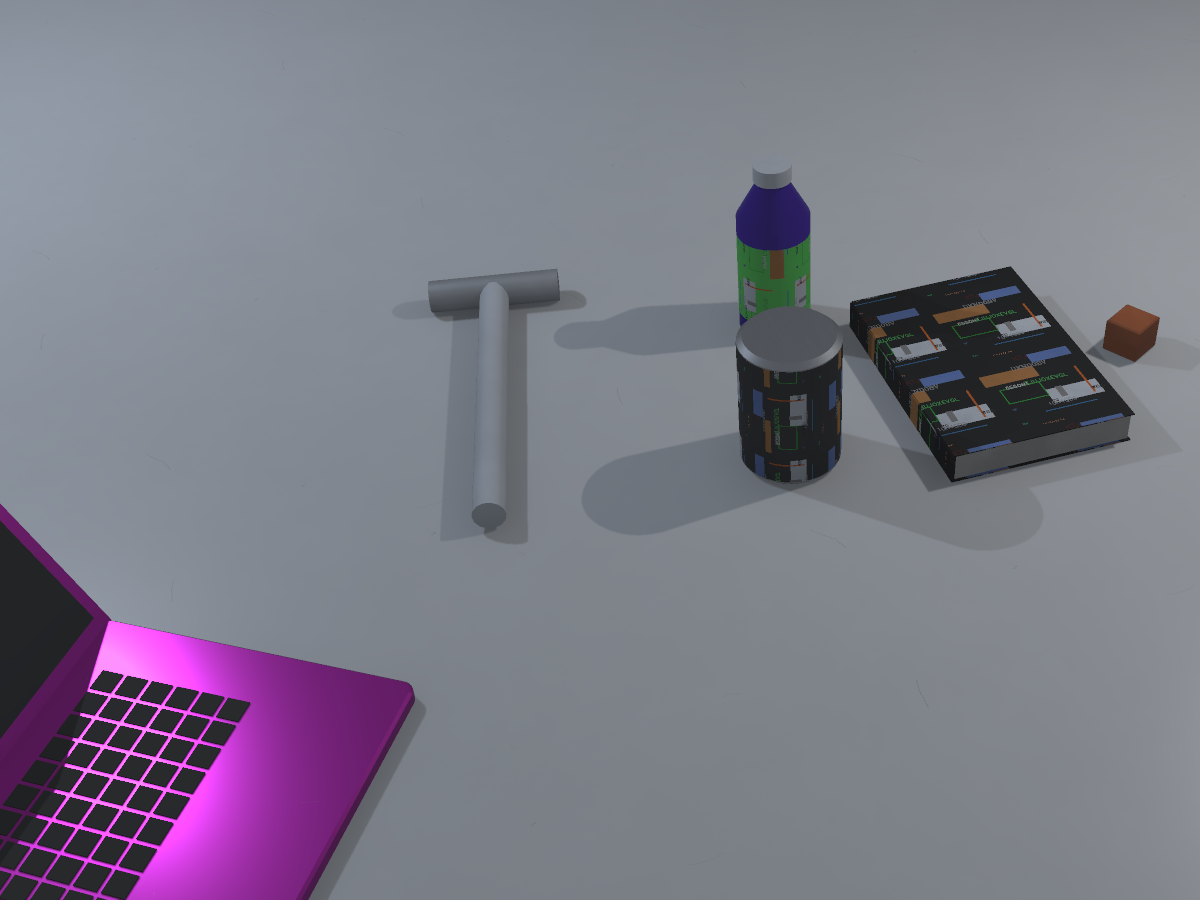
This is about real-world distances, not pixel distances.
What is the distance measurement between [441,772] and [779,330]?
380 millimetres

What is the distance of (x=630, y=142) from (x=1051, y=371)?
1.763ft

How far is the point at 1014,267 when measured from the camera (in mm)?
1284

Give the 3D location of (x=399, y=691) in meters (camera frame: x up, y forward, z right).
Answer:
(-0.154, 0.971, -0.127)

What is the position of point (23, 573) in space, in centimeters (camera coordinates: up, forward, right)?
(-8.1, 99.9, -37.7)

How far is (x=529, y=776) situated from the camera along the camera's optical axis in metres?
0.925

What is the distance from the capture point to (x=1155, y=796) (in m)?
0.874

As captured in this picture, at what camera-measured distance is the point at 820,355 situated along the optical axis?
1036 mm

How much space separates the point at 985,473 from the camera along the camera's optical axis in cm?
109.2

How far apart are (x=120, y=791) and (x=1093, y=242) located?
0.891 meters

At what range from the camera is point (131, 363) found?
1.293 m

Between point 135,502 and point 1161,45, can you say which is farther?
point 1161,45

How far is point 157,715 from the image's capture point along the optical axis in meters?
0.972

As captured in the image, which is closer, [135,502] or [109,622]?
[109,622]

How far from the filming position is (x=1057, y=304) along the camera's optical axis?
1.239 m

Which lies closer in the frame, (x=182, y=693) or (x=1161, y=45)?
(x=182, y=693)

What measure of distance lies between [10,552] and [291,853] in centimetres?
28.7

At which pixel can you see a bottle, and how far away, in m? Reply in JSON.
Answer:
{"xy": [773, 241], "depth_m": 1.173}

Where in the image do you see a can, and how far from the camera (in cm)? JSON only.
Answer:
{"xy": [790, 394], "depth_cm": 104.5}
